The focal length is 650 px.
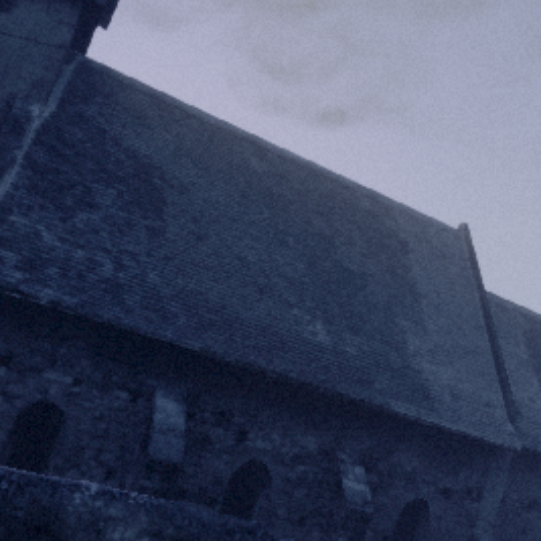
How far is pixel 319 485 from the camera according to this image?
45.1 ft

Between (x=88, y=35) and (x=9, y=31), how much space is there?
8.32 ft

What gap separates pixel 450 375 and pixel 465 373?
0.57m

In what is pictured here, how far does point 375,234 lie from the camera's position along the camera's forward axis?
18.3 meters

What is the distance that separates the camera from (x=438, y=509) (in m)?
14.9

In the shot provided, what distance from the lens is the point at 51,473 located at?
11.7m

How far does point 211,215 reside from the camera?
15374 mm

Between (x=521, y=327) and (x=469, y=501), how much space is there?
23.4 ft

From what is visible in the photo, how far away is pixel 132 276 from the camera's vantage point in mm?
13023

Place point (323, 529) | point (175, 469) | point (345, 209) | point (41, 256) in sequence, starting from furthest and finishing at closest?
1. point (345, 209)
2. point (323, 529)
3. point (41, 256)
4. point (175, 469)

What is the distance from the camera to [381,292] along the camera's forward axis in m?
16.8

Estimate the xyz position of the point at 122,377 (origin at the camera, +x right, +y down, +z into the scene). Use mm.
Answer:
(-2805, 2098, 12345)

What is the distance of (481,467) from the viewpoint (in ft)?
50.7

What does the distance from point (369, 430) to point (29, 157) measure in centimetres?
931

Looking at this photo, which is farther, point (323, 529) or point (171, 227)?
point (171, 227)

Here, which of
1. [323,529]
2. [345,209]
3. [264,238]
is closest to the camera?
[323,529]

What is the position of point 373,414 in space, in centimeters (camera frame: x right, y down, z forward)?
(236, 331, 1439)

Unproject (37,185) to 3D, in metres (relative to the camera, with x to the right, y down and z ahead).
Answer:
(-4.62, -1.63, 13.31)

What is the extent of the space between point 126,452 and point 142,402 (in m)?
1.01

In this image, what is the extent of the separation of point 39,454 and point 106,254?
4.04 metres

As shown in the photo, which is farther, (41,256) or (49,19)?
(49,19)

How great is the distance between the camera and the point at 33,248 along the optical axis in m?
12.3

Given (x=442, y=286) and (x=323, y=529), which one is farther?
(x=442, y=286)
